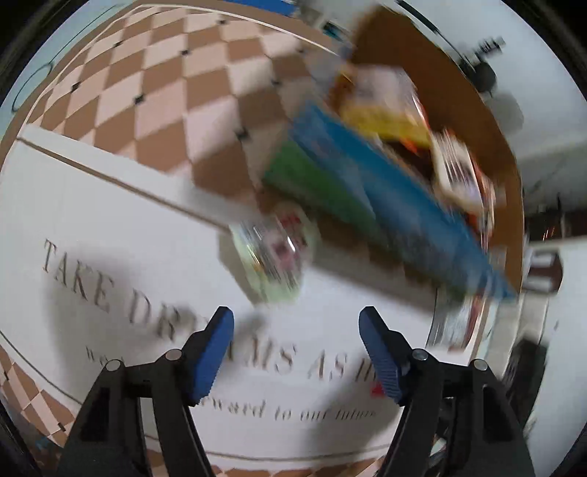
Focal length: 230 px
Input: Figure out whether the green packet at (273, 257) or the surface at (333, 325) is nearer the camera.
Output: the green packet at (273, 257)
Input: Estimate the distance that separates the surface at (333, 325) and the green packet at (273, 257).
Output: 3.3 inches
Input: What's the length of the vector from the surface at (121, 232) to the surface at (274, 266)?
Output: 4.7 inches
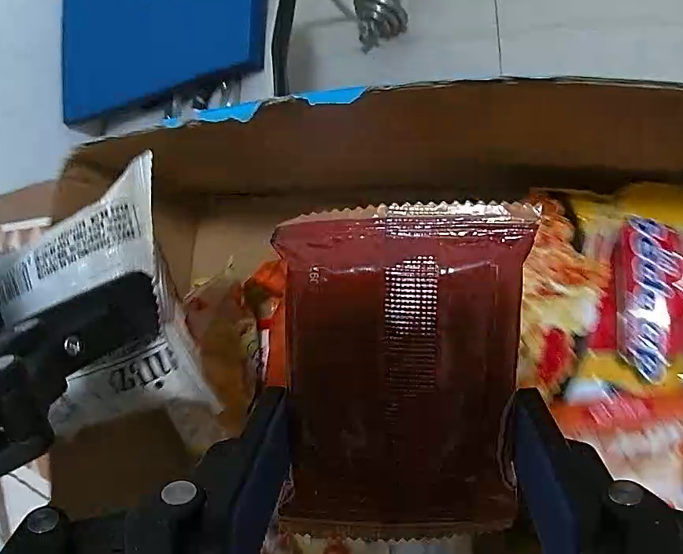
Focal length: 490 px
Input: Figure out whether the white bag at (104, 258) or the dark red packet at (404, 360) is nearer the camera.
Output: the dark red packet
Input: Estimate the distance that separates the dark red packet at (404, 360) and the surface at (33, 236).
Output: 18.6 inches
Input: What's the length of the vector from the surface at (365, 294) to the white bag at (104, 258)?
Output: 3.5 inches
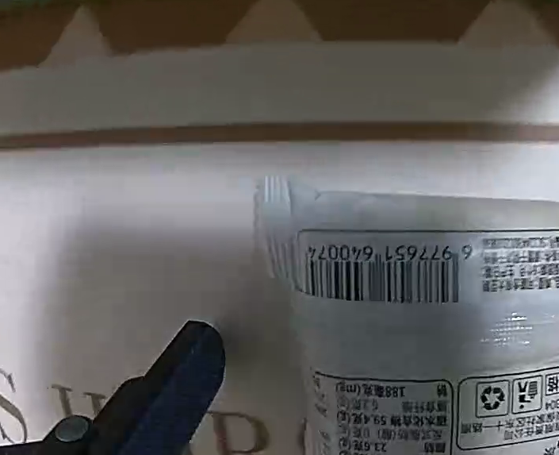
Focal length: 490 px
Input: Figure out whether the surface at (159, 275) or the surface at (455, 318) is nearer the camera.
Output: the surface at (455, 318)
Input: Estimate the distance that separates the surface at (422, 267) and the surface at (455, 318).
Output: 0.5 inches
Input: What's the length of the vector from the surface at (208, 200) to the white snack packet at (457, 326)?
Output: 2.4 inches
